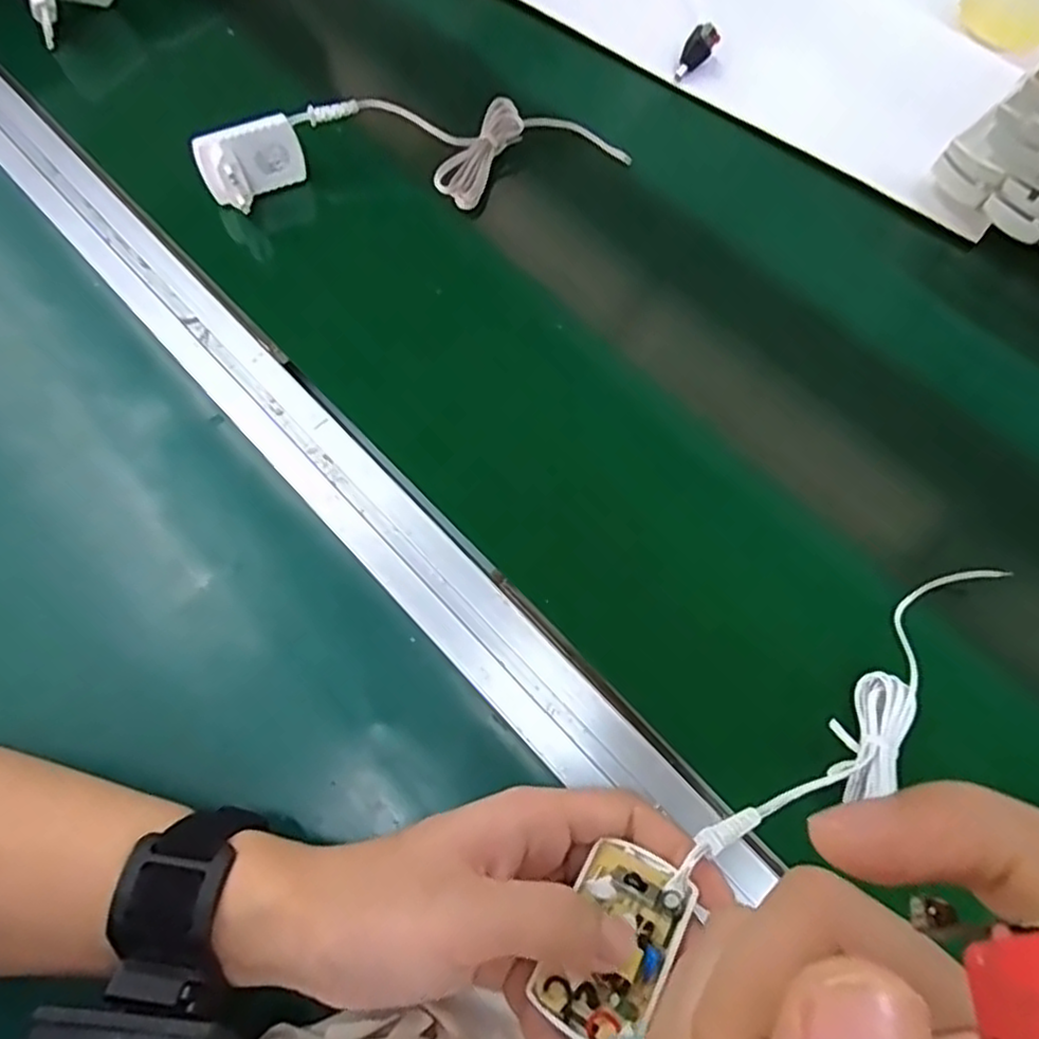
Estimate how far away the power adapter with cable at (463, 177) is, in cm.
45.5
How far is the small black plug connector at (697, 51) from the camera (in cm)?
50.1
